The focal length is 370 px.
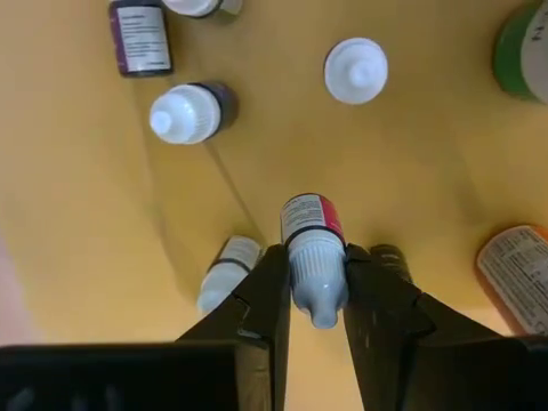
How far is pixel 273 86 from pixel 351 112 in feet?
0.101

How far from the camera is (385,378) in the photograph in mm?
73

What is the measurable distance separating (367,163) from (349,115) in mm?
20

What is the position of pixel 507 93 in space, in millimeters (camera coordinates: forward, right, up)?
(126, 82, 39)

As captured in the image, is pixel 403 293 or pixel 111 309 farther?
pixel 111 309

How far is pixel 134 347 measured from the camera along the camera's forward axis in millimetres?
36

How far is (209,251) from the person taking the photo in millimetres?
167

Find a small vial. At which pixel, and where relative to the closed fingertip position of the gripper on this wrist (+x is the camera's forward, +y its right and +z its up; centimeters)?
(314, 257), offset (-1.3, -0.4, 0.4)

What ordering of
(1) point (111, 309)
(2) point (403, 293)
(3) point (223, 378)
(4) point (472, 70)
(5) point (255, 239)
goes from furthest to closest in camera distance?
(1) point (111, 309), (5) point (255, 239), (4) point (472, 70), (2) point (403, 293), (3) point (223, 378)

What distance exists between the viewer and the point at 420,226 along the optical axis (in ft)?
0.485

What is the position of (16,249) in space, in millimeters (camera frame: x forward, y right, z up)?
(183, -125, -21)

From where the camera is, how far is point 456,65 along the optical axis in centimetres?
12.7

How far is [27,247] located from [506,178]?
8.43 inches

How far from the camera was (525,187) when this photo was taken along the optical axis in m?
0.137

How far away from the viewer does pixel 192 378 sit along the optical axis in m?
0.036

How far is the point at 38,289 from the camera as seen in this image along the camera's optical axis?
0.621 feet

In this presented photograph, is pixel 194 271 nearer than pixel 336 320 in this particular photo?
No

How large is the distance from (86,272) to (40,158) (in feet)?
0.187
